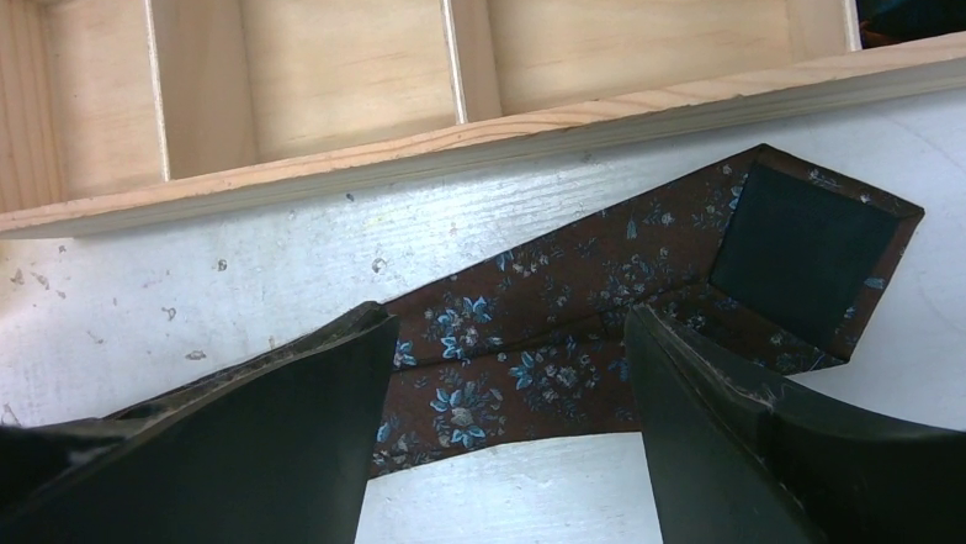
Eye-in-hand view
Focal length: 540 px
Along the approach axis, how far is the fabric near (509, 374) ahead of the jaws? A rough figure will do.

1cm

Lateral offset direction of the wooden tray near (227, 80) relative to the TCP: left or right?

left

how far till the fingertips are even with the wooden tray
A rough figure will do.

11cm

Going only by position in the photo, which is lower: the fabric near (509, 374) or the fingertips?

the fabric near (509, 374)

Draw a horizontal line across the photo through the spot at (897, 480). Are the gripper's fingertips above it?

yes

